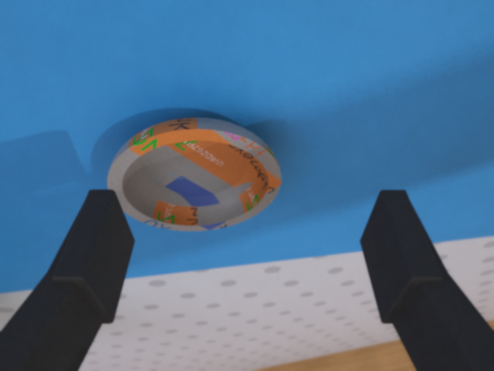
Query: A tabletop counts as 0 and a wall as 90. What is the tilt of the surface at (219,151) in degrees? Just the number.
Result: 0
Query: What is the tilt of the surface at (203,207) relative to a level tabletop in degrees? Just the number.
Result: 51
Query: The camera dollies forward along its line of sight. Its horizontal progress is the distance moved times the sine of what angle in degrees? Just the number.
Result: 55
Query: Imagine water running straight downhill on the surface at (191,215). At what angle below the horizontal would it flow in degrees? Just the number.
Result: 68
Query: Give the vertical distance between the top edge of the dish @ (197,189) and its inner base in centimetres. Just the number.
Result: 1.1
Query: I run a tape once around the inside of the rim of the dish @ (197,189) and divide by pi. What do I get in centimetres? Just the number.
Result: 5.4
